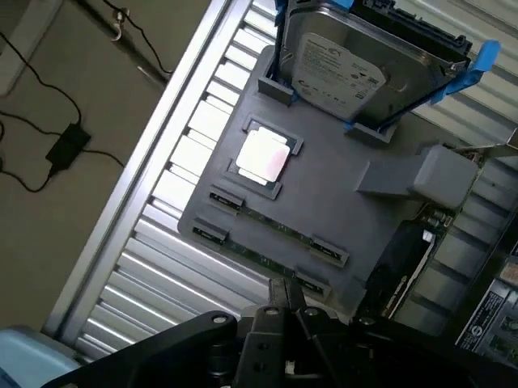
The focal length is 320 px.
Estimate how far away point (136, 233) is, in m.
0.329
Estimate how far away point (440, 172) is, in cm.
17.4
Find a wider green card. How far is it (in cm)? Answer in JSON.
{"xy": [405, 263], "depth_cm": 24.4}
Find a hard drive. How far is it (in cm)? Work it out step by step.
Location: (348, 69)
Opposite edges: (283, 18), (433, 93)
Size in the image = √((433 − 283)² + (93 − 18)²) = 168 px
Actual size ≈ 10.1 cm
Distance = focal length × actual size / size in the image = 320 × 10.1 / 168 = 19.2 cm
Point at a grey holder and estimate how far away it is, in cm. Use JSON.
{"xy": [324, 185], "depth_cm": 31.2}
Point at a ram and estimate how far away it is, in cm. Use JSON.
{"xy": [264, 260], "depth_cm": 31.5}
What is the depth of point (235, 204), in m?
0.295
